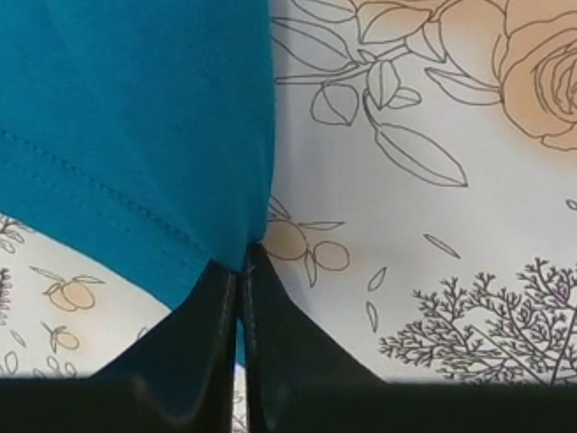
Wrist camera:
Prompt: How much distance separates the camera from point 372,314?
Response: Around 6 inches.

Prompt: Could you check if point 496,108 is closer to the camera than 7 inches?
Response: Yes.

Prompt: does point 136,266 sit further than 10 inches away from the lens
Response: No.

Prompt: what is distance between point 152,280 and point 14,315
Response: Around 2 inches.

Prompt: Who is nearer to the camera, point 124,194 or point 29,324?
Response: Point 124,194.

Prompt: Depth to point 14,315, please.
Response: Around 7 inches.

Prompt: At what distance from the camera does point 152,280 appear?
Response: Around 6 inches.

